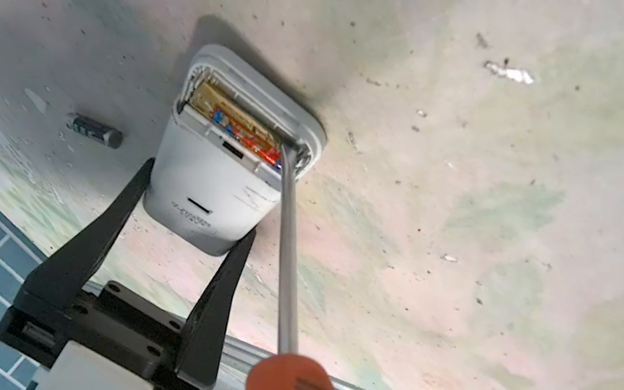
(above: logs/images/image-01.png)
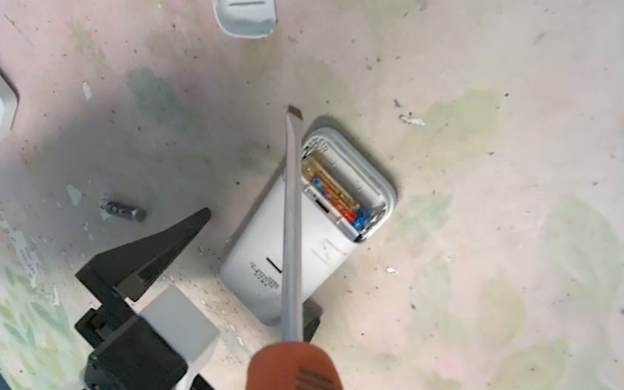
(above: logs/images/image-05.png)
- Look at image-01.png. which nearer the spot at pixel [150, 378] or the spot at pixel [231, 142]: spot at pixel [231, 142]
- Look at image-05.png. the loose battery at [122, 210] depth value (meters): 0.358
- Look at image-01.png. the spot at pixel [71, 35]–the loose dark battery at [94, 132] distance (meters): 0.058
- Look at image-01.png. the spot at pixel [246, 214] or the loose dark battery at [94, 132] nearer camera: spot at pixel [246, 214]
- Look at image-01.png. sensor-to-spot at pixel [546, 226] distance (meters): 0.153
